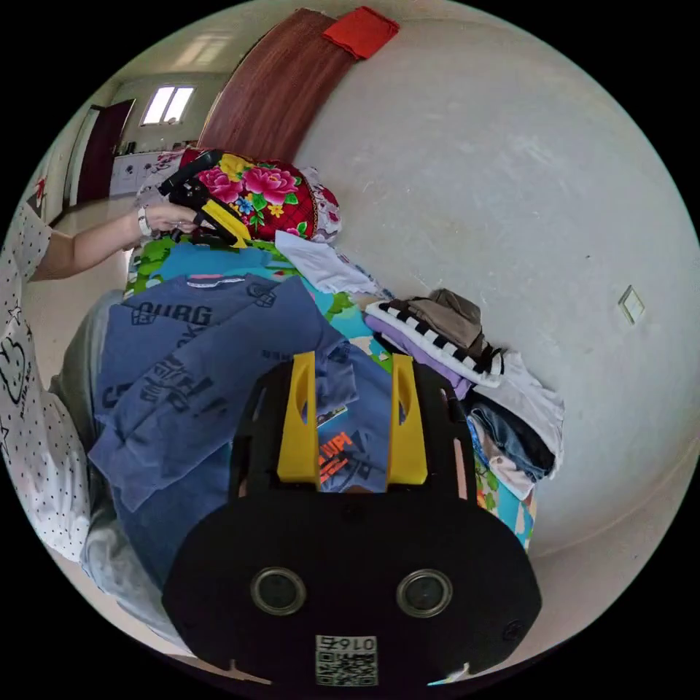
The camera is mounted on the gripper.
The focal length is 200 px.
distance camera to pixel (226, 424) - 22.9 cm
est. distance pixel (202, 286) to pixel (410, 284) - 69.6 cm
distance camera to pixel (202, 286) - 37.5 cm
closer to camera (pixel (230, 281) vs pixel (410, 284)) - pixel (230, 281)
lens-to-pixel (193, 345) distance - 27.5 cm
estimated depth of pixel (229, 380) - 27.3 cm
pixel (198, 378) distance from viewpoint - 24.8 cm
